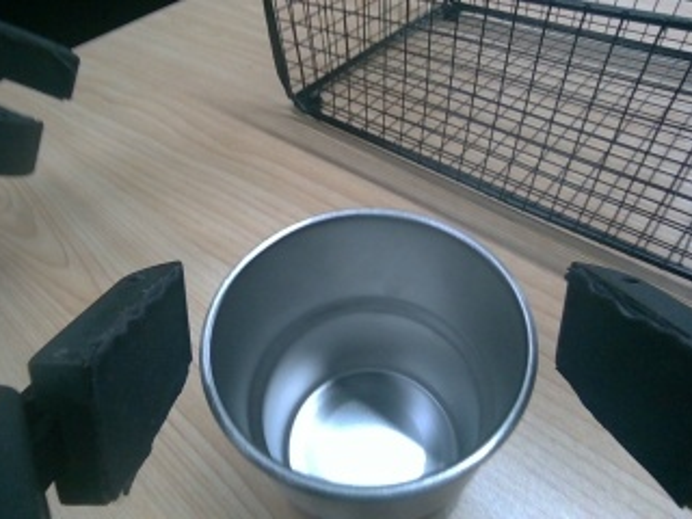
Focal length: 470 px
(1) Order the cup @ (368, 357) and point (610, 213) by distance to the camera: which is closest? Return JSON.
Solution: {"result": "cup @ (368, 357)"}
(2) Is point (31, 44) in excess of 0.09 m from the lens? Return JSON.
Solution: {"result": true}
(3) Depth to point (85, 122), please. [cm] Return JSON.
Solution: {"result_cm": 34.8}
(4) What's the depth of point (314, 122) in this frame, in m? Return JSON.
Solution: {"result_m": 0.323}
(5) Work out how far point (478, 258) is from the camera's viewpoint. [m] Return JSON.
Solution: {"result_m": 0.125}
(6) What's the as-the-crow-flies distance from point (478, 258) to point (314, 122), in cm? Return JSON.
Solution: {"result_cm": 22.6}
